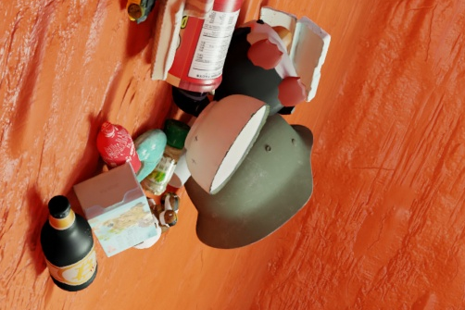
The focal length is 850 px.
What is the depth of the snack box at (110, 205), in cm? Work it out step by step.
Opposite edges: (101, 173), (133, 246)
Physical span ~ 10.1 cm
Apparent span = sqrt((133 - 101)**2 + (246 - 173)**2) = 80 px
Depth = focal length * physical span / apparent span = 850 * 10.1 / 80 = 107.3 cm
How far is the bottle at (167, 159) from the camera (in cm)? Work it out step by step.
Opposite edges: (180, 121), (152, 195)
Physical span ~ 11.6 cm
Apparent span = sqrt((180 - 152)**2 + (195 - 121)**2) = 79 px
Depth = focal length * physical span / apparent span = 850 * 11.6 / 79 = 124.8 cm
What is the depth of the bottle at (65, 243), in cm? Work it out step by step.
Opposite edges: (55, 195), (79, 290)
Physical span ~ 11.2 cm
Apparent span = sqrt((79 - 55)**2 + (290 - 195)**2) = 98 px
Depth = focal length * physical span / apparent span = 850 * 11.2 / 98 = 97.1 cm
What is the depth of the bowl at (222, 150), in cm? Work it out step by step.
Opposite edges: (257, 99), (200, 187)
Physical span ~ 15.1 cm
Apparent span = sqrt((257 - 200)**2 + (187 - 99)**2) = 105 px
Depth = focal length * physical span / apparent span = 850 * 15.1 / 105 = 122.2 cm
